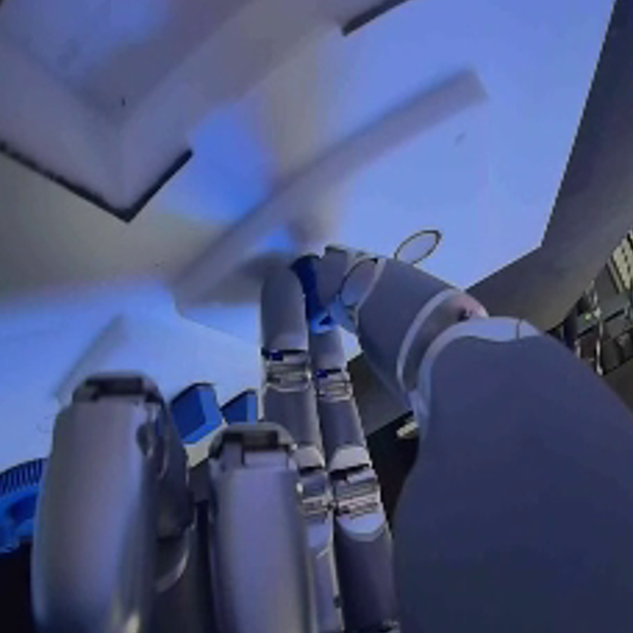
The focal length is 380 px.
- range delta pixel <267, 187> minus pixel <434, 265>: -7.3 cm
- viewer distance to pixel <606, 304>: 116.4 cm
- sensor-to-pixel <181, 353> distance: 15.5 cm
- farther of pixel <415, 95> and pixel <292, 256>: Pixel <292, 256>
